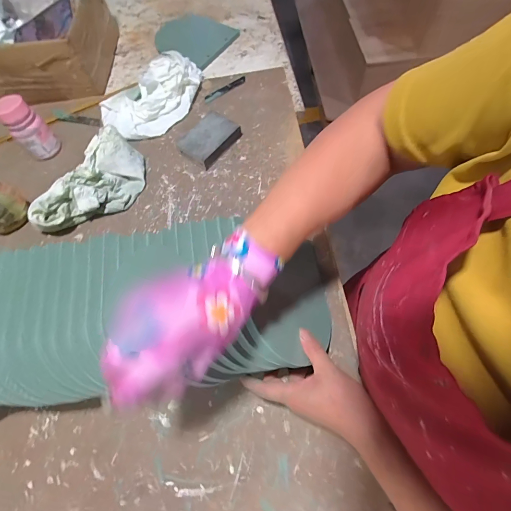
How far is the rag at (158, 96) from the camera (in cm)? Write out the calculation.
Edges: (104, 126), (188, 58)
Physical size: about 20.7 cm
Size in pixels = sqrt((188 - 104)^2 + (126 - 58)^2) = 108 px
Focal length: about 310 px
Depth = focal length * physical size / size in pixels = 310 * 20.7 / 108 = 59.4 cm
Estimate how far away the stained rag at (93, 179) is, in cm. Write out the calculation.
Edges: (126, 140), (41, 231)
Physical size: about 20.4 cm
Size in pixels = sqrt((126 - 41)^2 + (231 - 140)^2) = 125 px
Depth = focal length * physical size / size in pixels = 310 * 20.4 / 125 = 50.6 cm
